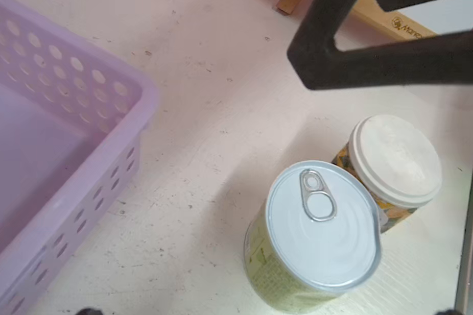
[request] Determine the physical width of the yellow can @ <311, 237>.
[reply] 7 cm
